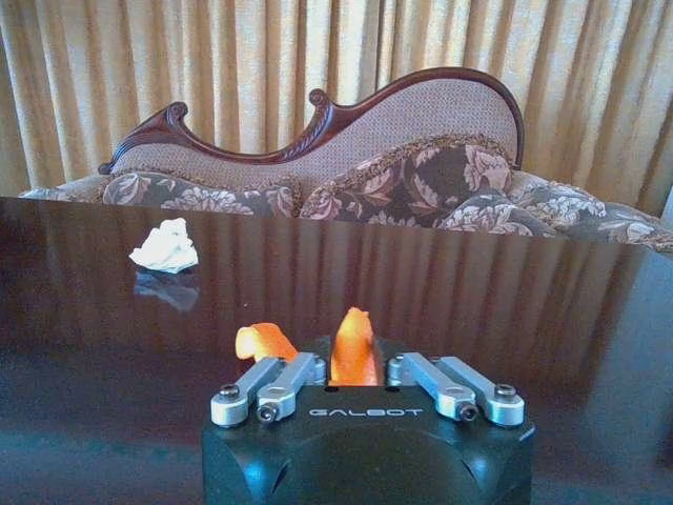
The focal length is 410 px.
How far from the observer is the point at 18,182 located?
7.468 feet

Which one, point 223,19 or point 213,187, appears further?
point 223,19

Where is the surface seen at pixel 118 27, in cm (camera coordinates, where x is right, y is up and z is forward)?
(-105.5, 111.9, 200.3)

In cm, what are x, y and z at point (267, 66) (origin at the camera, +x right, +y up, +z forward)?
(-32.2, 93.4, 202.8)

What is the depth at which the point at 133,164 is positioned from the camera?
1.606 m

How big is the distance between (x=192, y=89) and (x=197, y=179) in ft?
2.636

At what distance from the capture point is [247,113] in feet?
6.912

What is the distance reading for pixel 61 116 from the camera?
2133 millimetres

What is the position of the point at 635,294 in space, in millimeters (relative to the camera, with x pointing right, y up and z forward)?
(274, -35, 369)

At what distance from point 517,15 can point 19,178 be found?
2.727 m

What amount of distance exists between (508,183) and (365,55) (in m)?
1.018

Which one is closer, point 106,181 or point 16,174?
point 106,181

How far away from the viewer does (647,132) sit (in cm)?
205.4

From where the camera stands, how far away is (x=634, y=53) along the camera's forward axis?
6.404ft

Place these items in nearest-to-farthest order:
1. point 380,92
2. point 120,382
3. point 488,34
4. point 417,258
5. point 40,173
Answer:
1. point 120,382
2. point 417,258
3. point 380,92
4. point 488,34
5. point 40,173

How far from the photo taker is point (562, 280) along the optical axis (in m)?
0.383

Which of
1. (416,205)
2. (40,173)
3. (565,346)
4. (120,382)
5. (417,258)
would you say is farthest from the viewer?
(40,173)

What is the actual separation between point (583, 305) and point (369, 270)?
0.591ft

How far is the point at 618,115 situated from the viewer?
205.8 cm

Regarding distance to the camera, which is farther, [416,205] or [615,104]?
[615,104]

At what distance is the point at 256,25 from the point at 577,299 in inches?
80.76

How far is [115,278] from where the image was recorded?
0.336 metres

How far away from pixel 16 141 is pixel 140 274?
248.7 centimetres
